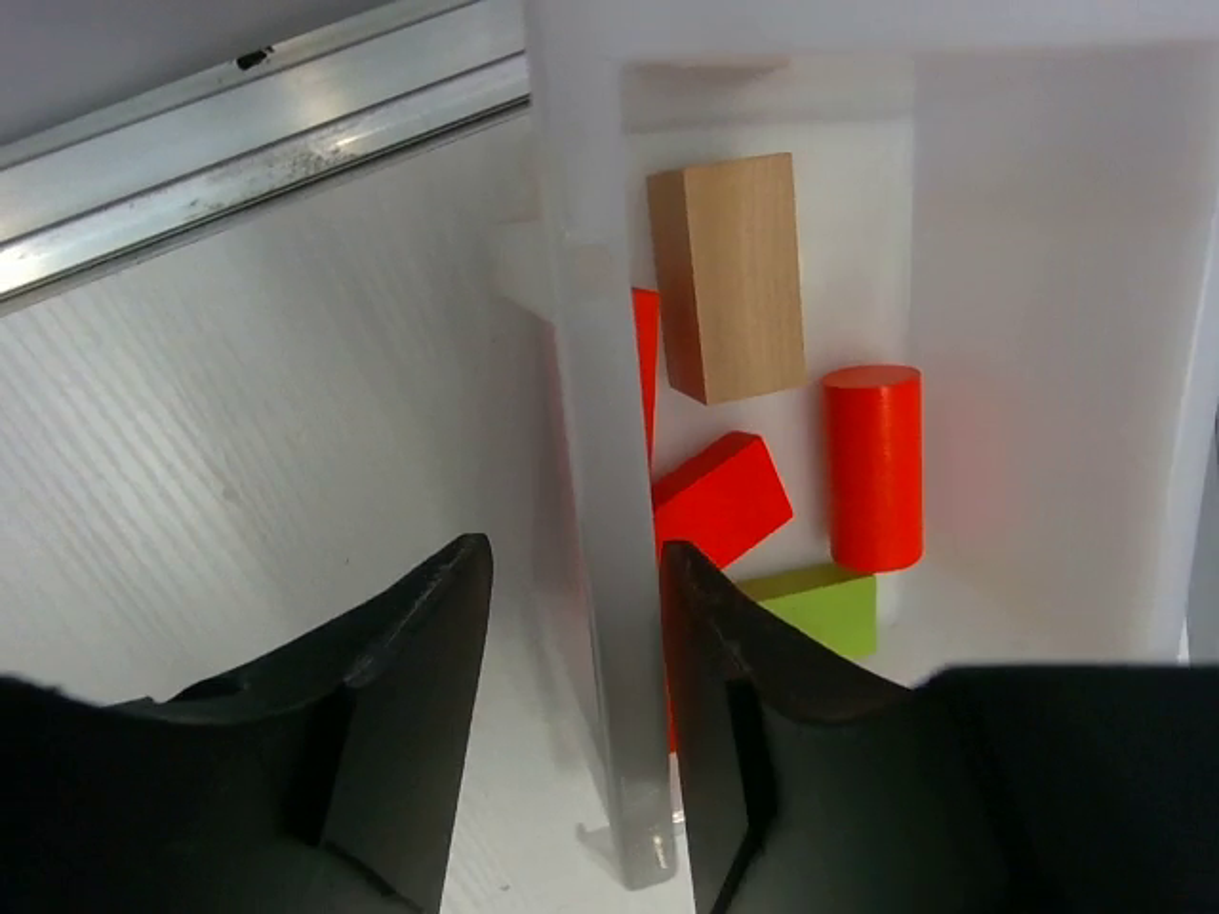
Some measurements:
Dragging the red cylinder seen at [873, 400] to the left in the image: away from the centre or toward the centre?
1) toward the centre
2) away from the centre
1)
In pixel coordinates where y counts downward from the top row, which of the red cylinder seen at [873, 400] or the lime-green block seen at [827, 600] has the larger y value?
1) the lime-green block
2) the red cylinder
1)
